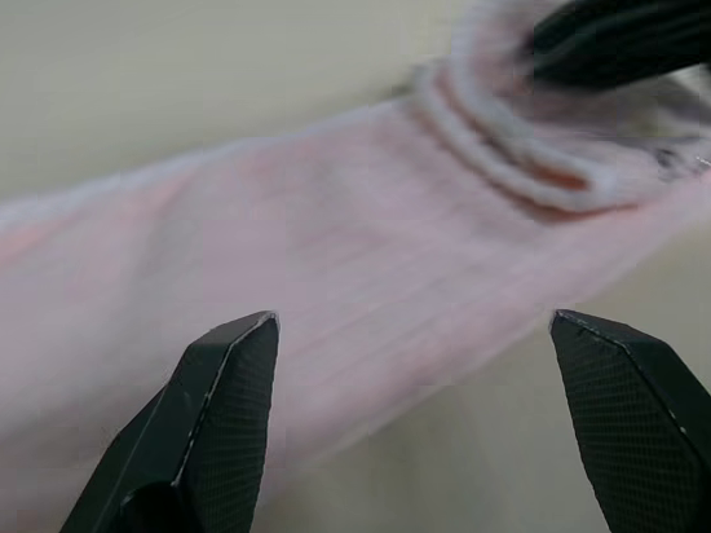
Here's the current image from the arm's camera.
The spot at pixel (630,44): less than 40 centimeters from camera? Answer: Yep
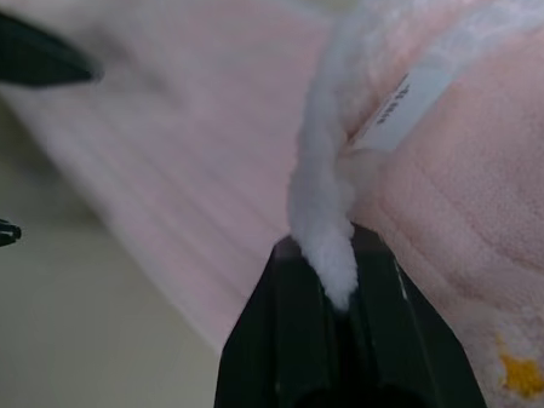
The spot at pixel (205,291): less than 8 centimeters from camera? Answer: Nope
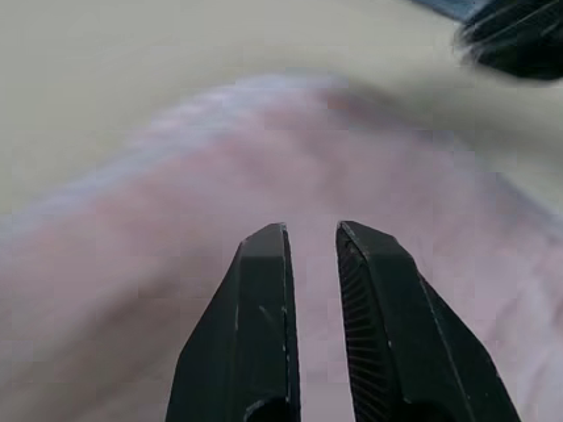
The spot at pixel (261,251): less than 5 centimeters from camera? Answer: Nope
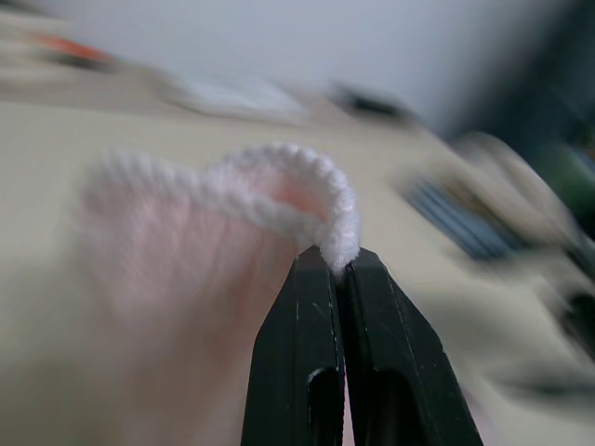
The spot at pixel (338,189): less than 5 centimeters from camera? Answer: Nope
